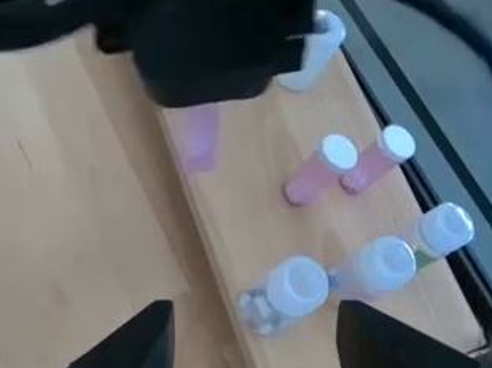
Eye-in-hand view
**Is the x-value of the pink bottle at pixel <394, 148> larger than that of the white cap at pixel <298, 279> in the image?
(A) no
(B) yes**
B

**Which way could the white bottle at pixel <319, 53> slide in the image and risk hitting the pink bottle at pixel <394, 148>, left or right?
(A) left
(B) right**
B

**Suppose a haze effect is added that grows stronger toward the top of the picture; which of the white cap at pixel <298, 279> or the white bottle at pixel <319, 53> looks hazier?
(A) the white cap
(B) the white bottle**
B

